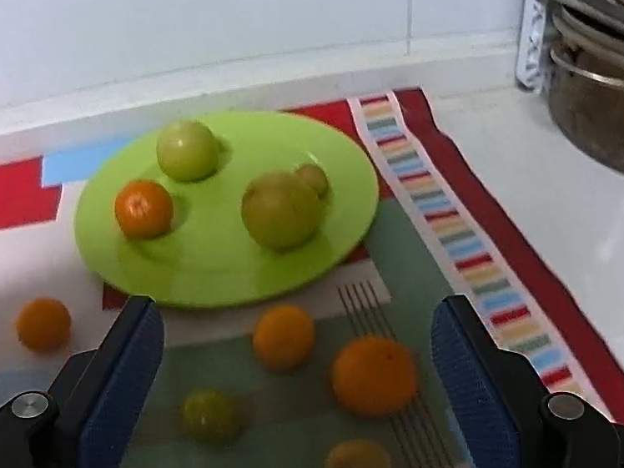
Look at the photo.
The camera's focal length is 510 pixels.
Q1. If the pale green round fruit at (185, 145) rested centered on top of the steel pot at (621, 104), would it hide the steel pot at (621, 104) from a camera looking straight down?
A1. no

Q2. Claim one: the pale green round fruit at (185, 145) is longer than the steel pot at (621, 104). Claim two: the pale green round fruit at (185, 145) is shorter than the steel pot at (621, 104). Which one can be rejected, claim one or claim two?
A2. claim one

